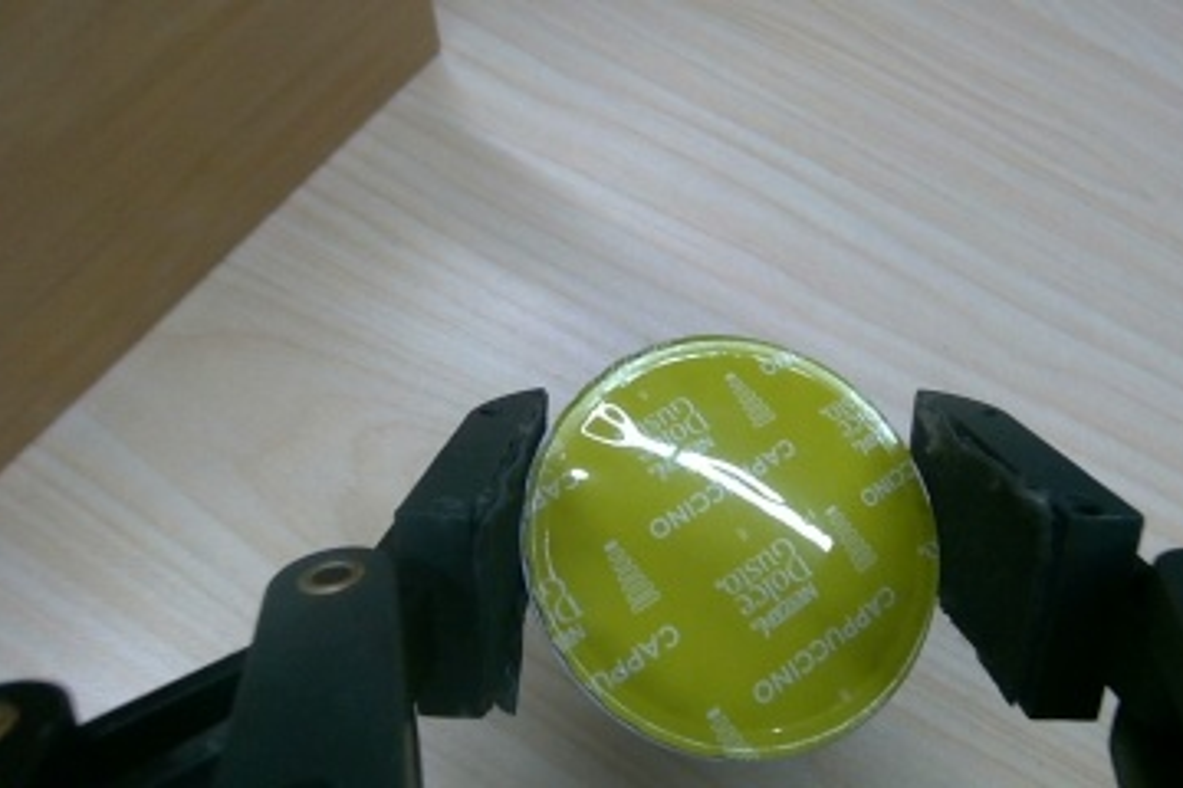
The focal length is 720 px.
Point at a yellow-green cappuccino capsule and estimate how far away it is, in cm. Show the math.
Pixel: (731, 540)
Edge pixels: (524, 548), (934, 548)
Apparent size = 934 - 524 = 410 px
Physical size: about 4.4 cm
Depth = focal length * physical size / apparent size = 720 * 4.4 / 410 = 7.7 cm
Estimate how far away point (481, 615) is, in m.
0.068
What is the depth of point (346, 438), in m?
0.145
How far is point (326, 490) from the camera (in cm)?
14.0
